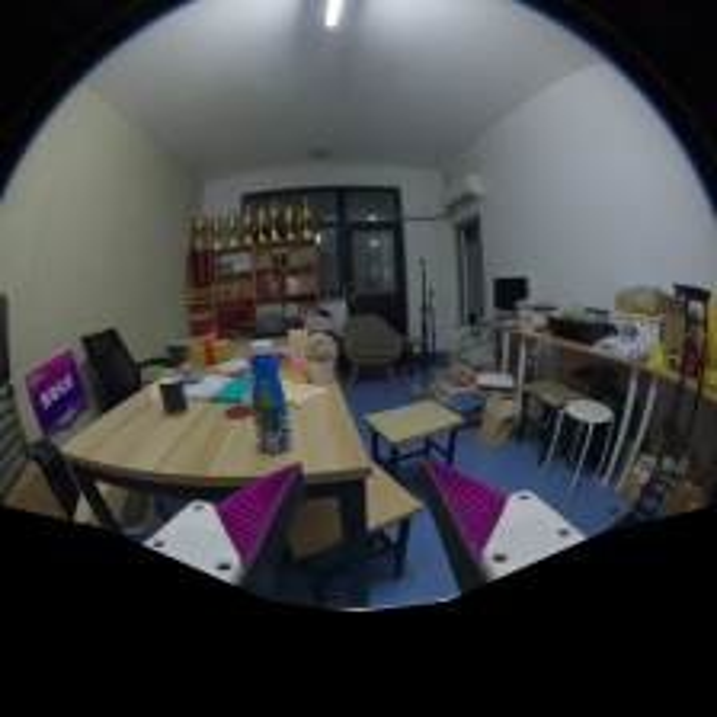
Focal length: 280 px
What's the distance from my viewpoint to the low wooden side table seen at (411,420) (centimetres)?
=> approximately 130 cm
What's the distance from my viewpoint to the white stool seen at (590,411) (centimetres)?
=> approximately 111 cm
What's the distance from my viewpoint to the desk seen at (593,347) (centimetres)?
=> approximately 123 cm
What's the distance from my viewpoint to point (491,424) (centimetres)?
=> approximately 176 cm
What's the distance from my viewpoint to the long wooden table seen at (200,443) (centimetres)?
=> approximately 52 cm
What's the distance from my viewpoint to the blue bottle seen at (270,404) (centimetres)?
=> approximately 49 cm
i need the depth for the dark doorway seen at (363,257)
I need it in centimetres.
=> approximately 388 cm
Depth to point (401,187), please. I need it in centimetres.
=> approximately 366 cm
